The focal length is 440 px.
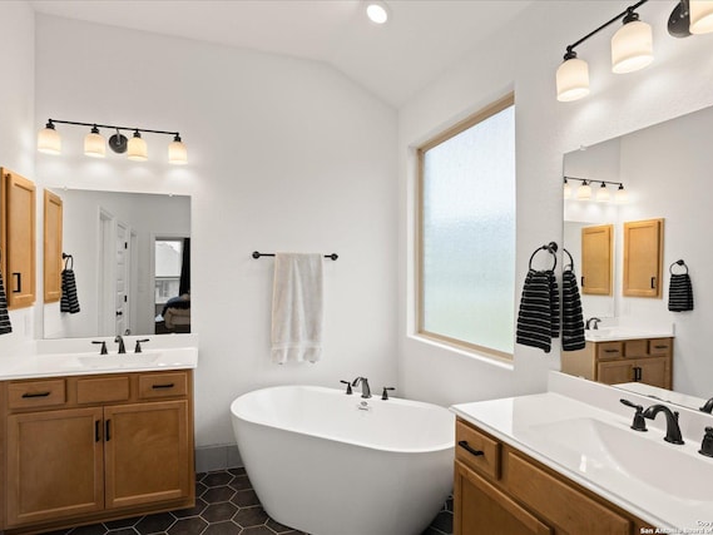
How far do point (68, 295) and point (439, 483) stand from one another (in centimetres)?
258

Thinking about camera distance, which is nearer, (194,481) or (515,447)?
(515,447)

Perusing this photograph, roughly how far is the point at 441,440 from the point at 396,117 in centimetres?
249

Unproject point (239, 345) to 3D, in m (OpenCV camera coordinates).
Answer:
(-0.86, 0.57, 3.20)

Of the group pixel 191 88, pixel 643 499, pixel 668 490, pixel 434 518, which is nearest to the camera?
pixel 643 499

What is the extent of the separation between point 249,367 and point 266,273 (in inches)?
27.7

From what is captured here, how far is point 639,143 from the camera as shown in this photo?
5.56 feet

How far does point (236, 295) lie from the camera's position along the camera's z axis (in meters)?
3.20

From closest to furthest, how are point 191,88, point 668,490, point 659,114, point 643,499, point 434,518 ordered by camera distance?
point 643,499 < point 668,490 < point 659,114 < point 434,518 < point 191,88

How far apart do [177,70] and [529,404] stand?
9.97ft

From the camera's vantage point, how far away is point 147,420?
99.3 inches

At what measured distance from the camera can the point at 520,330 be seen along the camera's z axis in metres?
2.12

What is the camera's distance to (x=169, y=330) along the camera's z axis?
3.06 m

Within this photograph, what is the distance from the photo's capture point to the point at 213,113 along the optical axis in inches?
124

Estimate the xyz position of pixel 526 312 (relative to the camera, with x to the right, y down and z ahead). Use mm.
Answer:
(806, 213, 2094)

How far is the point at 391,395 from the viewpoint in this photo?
3569 millimetres

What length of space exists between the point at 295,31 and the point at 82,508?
3.22m

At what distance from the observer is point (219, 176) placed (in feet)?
10.4

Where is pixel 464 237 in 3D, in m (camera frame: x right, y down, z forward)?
(0.72, -0.20, 2.97)

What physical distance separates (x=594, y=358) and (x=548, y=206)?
728mm

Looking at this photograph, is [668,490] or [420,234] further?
[420,234]

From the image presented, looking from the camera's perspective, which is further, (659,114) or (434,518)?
(434,518)

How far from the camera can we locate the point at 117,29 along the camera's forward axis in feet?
9.62
